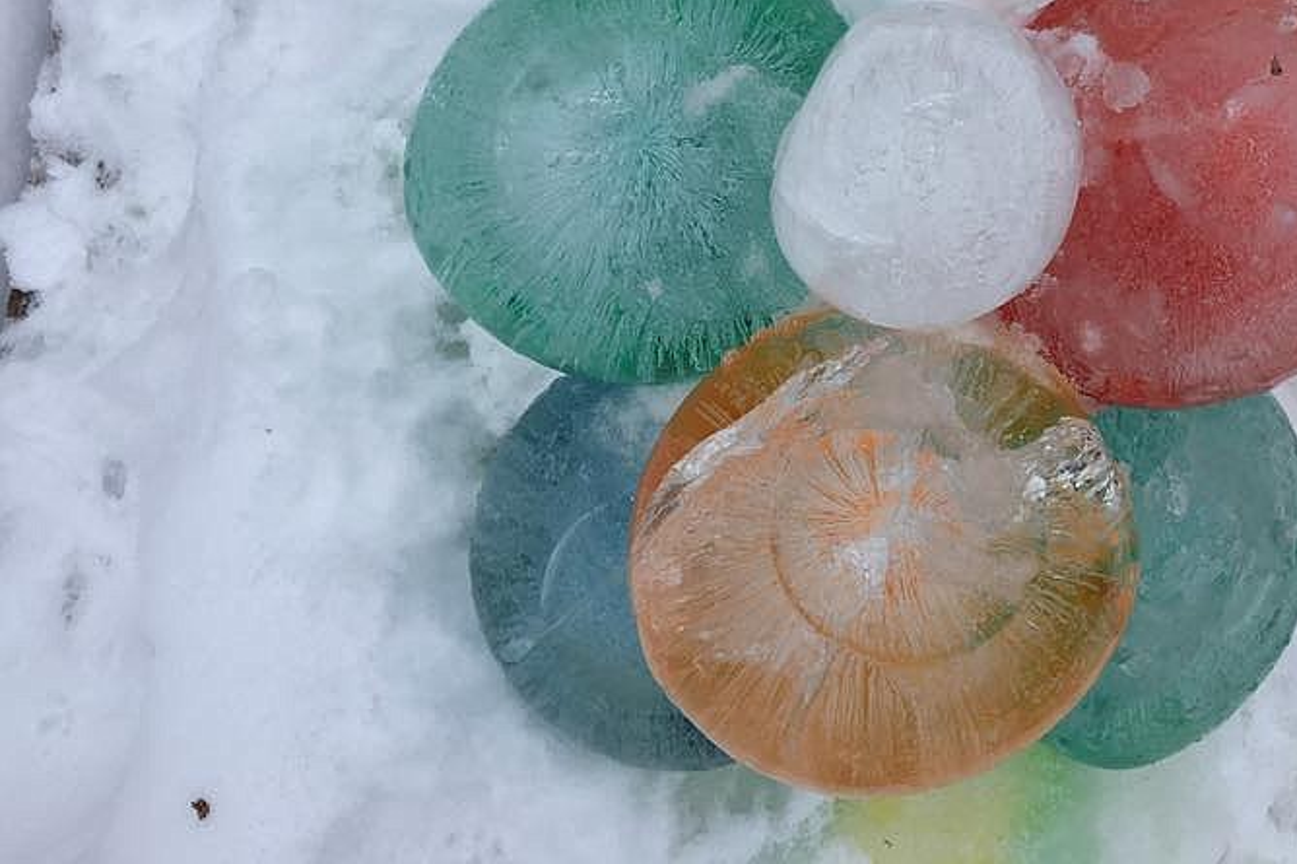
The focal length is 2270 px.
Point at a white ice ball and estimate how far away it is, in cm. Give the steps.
Position in the image: (927, 167)
Opposite edges: (853, 311), (1004, 24)
Size in the image = √((1004 - 853)² + (311 - 24)²) = 324 px
True size ≈ 11.2 cm
Depth = focal length × true size / size in the image = 2270 × 11.2 / 324 = 78.5 cm
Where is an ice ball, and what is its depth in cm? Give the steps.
Position in the image: (878, 554)
Opposite edges: (637, 597), (1127, 511)
Size in the image = √((1127 - 637)² + (597 - 511)²) = 497 px
True size ≈ 17.6 cm
Depth = focal length × true size / size in the image = 2270 × 17.6 / 497 = 80.4 cm
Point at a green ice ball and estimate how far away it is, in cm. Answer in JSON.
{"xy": [618, 154], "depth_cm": 81.8}
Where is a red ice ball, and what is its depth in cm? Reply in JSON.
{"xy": [1224, 175], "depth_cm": 80.6}
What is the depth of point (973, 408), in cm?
81.9
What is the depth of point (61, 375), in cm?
100.9
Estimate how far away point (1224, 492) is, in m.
0.90
